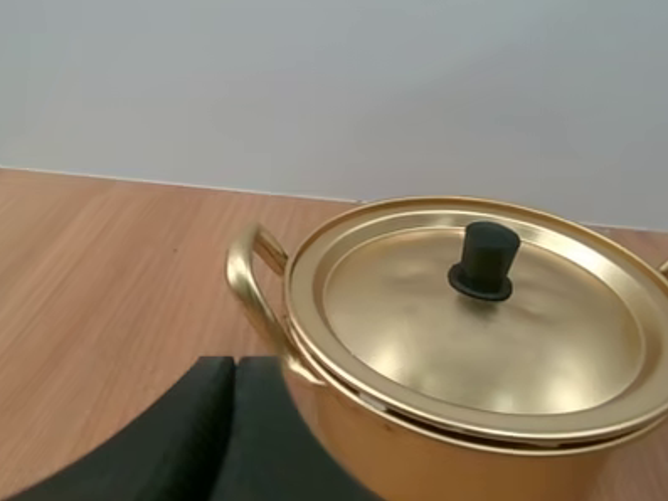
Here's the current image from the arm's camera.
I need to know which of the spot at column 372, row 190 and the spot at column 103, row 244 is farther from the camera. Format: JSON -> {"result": "spot at column 372, row 190"}
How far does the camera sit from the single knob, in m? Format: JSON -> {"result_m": 0.263}
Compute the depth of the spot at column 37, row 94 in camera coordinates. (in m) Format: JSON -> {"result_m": 0.479}
